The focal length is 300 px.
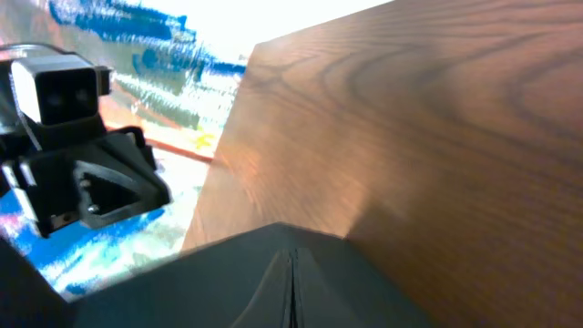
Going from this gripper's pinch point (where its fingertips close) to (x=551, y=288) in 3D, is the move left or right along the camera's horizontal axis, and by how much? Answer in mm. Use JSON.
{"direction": "right", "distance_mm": 138}

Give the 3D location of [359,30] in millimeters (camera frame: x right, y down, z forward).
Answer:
(93, -174, 387)

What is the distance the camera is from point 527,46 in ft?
0.65

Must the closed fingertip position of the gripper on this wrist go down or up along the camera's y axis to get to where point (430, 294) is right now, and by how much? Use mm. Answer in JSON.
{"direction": "down", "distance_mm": 59}

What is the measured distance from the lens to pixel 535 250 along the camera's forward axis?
16.4cm

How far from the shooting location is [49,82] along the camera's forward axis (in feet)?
0.66

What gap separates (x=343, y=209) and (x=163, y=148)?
0.80m

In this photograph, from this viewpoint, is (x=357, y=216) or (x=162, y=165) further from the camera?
(x=162, y=165)

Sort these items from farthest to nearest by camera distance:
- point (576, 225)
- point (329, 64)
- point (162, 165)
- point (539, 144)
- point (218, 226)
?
point (162, 165)
point (218, 226)
point (329, 64)
point (539, 144)
point (576, 225)

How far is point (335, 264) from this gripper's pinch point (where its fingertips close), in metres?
0.17

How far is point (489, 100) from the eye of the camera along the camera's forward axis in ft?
0.69

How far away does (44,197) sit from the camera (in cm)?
21.5

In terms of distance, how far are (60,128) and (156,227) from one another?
866mm

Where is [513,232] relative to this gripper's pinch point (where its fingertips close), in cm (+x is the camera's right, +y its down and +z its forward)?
(13.4, 0.7, 8.0)

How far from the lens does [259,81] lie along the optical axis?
28.88 inches

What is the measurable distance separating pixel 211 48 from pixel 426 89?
2.625 ft

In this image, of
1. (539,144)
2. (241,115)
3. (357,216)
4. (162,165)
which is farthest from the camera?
(162,165)

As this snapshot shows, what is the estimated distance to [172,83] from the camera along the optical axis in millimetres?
914

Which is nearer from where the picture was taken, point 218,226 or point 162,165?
point 218,226

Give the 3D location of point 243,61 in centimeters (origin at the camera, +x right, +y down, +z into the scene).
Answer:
(-14.5, -32.4, 94.6)

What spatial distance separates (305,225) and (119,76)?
796mm

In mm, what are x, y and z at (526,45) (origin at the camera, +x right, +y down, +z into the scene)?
(160, -80, 198)

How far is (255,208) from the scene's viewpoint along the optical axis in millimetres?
532

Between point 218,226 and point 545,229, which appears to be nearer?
point 545,229

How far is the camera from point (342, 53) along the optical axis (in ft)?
1.35

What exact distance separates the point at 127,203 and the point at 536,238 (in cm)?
26.6

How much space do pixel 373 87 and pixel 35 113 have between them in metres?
0.30
